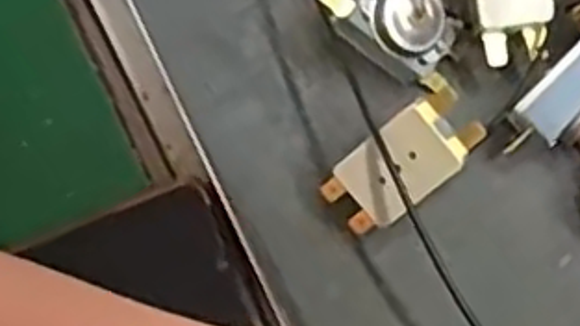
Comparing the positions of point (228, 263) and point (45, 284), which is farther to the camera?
point (228, 263)

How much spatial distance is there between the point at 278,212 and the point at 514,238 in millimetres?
86

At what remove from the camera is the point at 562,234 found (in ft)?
1.194

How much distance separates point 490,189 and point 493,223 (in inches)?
0.49

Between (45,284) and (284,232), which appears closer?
(45,284)

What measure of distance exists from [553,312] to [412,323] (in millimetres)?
51

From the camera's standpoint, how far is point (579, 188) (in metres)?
0.366

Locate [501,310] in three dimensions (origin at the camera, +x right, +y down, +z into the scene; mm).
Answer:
(76, 53, 363)

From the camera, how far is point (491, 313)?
0.364m

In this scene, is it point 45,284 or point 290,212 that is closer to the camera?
point 45,284

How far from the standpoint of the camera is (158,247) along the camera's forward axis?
393mm

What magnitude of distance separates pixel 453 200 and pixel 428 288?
0.034m

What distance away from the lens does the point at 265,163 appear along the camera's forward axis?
385 mm

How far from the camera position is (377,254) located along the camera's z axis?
1.216 feet

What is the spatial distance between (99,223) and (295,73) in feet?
0.304

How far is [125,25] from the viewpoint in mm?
435

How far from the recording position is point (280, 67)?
0.394 meters

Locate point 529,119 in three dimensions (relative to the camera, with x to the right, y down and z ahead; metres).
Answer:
(0.082, -0.015, 0.351)

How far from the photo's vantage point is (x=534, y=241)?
366 mm

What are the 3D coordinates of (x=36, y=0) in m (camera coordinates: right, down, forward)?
(-0.103, -0.066, 0.451)

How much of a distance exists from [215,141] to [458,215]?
9.4 cm
